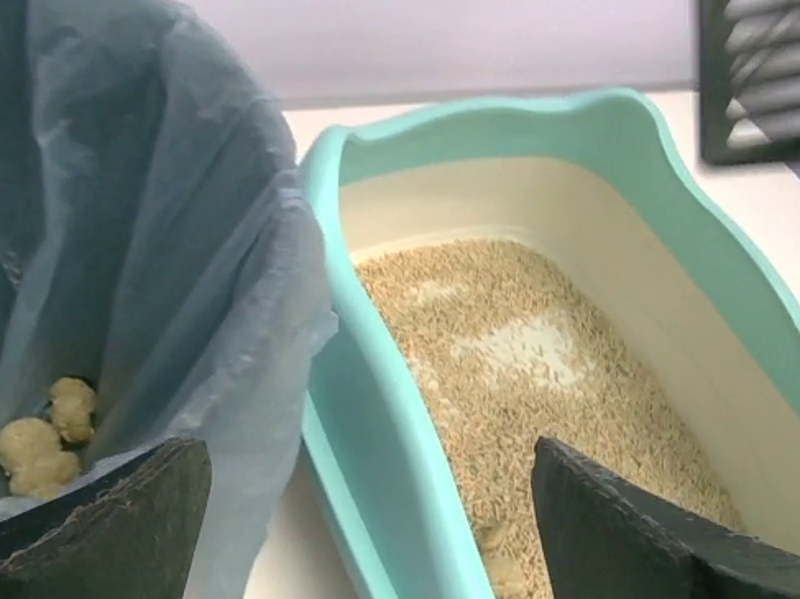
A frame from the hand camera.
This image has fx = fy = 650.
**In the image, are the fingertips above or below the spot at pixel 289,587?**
Above.

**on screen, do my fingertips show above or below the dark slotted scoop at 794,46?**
Below.

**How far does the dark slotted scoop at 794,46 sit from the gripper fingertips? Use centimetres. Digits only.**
21.8

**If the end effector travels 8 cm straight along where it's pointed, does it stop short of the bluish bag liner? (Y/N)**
Y.

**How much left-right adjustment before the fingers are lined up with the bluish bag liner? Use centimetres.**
12.5 left

